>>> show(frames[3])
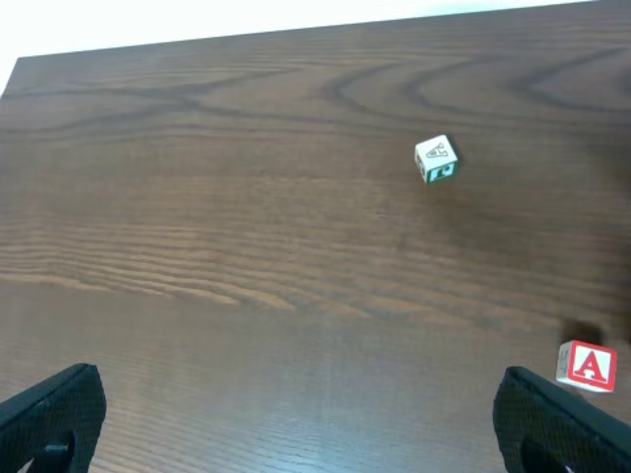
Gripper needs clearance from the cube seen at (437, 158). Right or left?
Left.

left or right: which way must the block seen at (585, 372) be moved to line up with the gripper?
Left.

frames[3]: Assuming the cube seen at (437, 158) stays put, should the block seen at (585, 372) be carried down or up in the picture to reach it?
Up.

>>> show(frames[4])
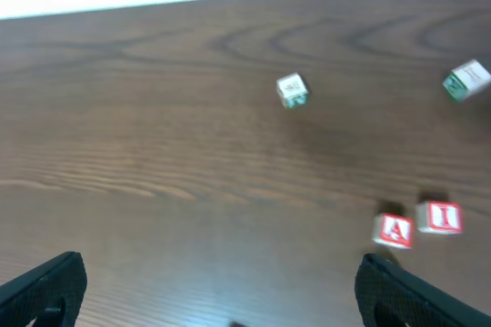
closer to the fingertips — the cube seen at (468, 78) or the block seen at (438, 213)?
The block.

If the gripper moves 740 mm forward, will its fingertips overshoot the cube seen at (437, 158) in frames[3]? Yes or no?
Yes.

